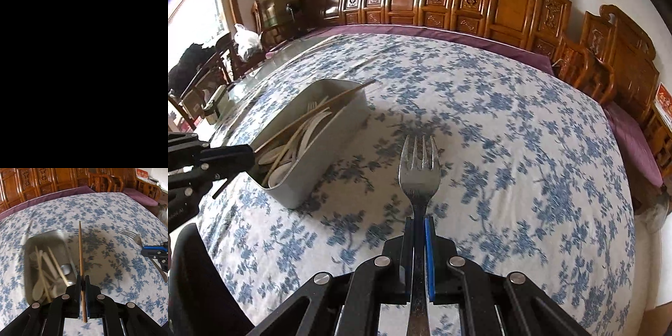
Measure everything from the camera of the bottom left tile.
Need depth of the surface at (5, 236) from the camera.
36.6 centimetres
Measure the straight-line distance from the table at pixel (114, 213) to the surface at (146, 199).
85.8 centimetres
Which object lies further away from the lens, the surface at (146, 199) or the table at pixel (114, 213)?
the surface at (146, 199)
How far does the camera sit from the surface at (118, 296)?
20.6 centimetres
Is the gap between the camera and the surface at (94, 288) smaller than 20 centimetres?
yes
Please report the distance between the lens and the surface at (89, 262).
27.0 centimetres
